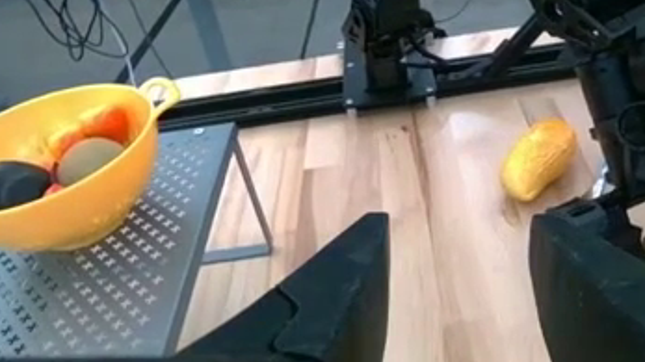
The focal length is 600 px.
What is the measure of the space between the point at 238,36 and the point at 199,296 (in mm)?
2794

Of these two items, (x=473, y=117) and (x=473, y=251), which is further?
(x=473, y=117)

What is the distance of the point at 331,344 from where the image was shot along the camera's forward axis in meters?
0.064

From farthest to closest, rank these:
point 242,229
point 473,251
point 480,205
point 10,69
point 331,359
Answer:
point 10,69 > point 242,229 > point 480,205 > point 473,251 > point 331,359

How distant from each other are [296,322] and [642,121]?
0.441m

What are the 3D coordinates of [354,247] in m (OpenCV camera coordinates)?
(0.005, 0.010, 0.090)

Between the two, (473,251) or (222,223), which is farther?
(222,223)

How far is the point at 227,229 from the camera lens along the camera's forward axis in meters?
0.682

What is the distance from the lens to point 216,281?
2.037 feet

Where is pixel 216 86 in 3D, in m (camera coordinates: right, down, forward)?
(-0.162, -0.149, 0.965)

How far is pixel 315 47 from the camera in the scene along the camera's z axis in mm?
3008

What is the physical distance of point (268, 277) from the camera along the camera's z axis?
60.9 cm

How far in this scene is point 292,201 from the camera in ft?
2.290

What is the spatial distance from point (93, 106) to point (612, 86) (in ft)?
1.312

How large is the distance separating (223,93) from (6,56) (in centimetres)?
314.2

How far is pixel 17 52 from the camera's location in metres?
3.608

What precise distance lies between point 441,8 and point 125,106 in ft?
9.676

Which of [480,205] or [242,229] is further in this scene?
[242,229]

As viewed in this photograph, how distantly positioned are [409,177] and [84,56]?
10.116 ft

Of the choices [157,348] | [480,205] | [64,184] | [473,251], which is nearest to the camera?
[157,348]

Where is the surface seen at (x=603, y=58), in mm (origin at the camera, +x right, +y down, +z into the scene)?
(215, -94, 431)

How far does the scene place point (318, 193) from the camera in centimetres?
69.7

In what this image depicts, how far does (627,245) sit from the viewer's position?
0.448 m
